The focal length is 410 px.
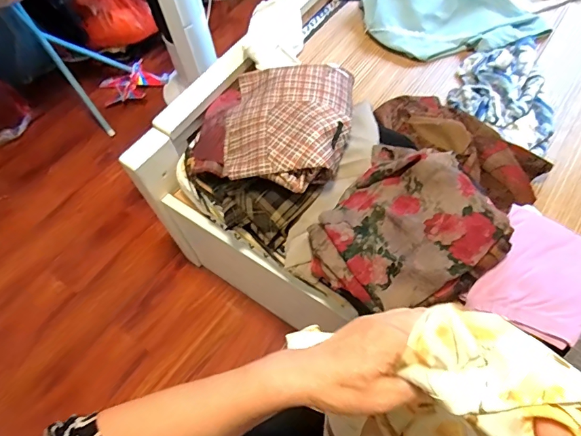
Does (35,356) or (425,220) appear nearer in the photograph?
(425,220)

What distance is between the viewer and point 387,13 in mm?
1010

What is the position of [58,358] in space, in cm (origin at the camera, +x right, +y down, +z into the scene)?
(-61.3, 37.4, 111.3)

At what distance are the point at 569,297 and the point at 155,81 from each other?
4.857 ft

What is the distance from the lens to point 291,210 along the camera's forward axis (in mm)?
754

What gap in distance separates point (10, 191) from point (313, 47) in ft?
3.617

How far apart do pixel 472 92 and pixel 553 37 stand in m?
0.319

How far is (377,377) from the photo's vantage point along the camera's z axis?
0.996 feet

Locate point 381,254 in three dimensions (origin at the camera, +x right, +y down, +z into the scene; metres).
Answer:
(0.139, 0.055, 0.617)

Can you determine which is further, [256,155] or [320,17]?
[320,17]

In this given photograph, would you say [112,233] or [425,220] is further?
[112,233]

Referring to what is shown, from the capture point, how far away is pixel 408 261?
0.605m

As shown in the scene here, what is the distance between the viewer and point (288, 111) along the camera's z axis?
74.2 cm

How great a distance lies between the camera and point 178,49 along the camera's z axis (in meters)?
1.377

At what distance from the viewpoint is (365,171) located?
0.753 meters

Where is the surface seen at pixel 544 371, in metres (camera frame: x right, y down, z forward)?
(0.157, 0.095, 0.244)

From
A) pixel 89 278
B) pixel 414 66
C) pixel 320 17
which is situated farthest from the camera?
pixel 89 278

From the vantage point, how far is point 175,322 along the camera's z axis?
1.142 m

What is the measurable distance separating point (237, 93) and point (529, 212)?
625 mm

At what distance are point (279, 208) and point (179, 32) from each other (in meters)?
0.856

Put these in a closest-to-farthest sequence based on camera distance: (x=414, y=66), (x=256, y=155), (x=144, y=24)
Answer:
(x=256, y=155) → (x=414, y=66) → (x=144, y=24)

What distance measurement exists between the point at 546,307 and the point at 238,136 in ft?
1.896

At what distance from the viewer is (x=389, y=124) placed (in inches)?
34.10
